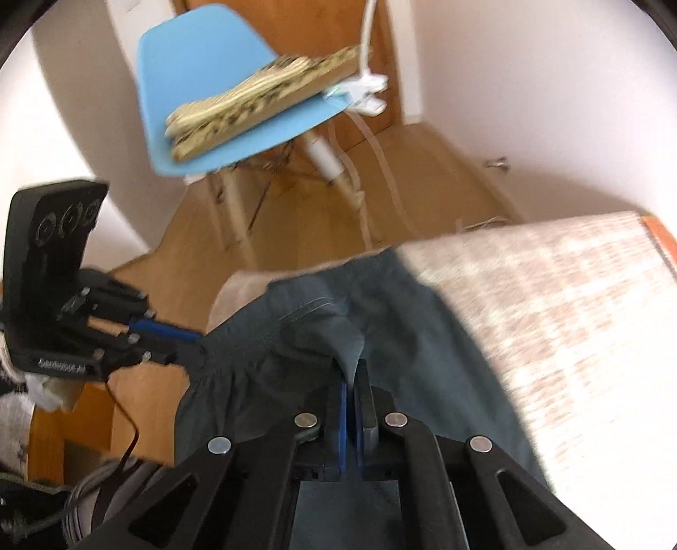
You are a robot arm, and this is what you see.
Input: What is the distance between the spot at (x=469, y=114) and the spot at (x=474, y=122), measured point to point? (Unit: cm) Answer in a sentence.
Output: The spot at (x=469, y=114) and the spot at (x=474, y=122) are 3.6 centimetres apart.
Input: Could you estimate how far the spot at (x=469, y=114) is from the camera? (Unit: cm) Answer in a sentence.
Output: From where the picture was taken, the spot at (x=469, y=114) is about 76.2 centimetres away.
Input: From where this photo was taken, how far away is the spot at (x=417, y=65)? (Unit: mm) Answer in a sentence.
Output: In camera coordinates, the spot at (x=417, y=65) has a depth of 921 millimetres.
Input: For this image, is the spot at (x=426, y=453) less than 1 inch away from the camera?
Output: No.
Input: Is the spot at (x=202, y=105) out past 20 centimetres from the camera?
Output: Yes.
